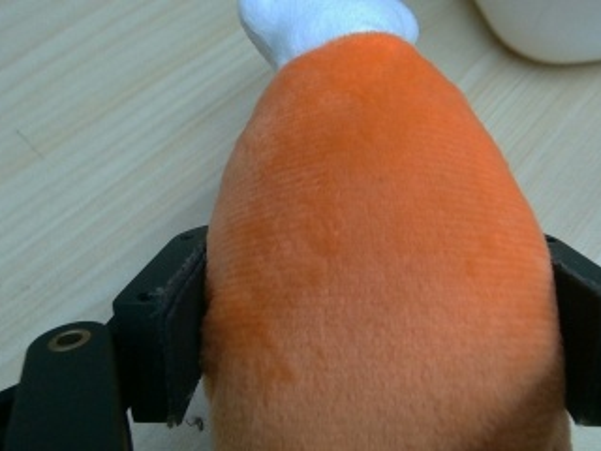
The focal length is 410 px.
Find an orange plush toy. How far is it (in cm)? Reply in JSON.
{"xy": [382, 333], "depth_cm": 5.9}
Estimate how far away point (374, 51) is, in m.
0.08
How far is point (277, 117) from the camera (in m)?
0.07
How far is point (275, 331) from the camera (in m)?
0.06
